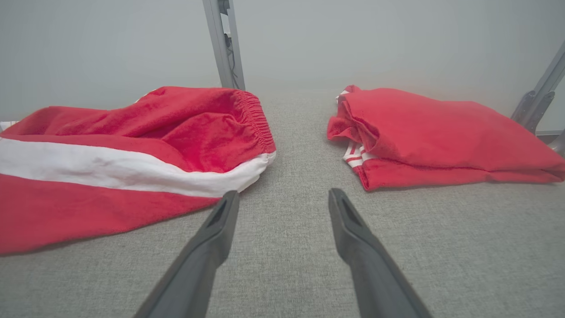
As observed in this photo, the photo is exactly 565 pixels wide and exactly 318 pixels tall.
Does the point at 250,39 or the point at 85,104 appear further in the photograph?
the point at 85,104

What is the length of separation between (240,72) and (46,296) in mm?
647

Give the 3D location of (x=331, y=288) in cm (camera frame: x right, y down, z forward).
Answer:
(3.0, 8.0, 13.2)

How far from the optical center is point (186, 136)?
0.190 metres

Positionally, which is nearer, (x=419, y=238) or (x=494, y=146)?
(x=419, y=238)

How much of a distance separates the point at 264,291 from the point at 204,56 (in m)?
0.657

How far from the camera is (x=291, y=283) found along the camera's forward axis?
0.134 metres

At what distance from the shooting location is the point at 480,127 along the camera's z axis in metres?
0.215

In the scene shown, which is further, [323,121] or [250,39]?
[250,39]

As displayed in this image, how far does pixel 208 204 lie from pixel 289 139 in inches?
4.67

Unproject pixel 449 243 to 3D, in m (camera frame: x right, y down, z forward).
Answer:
(0.119, 0.060, 0.153)

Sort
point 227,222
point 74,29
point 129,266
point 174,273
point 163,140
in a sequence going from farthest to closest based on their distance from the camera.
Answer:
point 74,29 > point 163,140 > point 129,266 > point 227,222 > point 174,273

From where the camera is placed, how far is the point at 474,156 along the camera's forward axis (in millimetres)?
199

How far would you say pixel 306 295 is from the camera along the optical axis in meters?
0.129

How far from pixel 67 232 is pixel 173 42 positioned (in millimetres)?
600

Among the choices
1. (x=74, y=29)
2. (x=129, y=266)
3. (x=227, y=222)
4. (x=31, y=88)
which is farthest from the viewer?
(x=31, y=88)

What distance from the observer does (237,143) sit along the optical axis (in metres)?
0.187

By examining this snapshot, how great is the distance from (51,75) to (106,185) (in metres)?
0.763

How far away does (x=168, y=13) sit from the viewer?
57.5 cm

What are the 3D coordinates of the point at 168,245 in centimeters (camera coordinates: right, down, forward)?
(-8.2, 6.2, 15.3)

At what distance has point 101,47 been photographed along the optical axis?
60.7cm

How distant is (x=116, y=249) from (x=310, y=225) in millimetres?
141

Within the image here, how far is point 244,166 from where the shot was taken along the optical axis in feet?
0.586
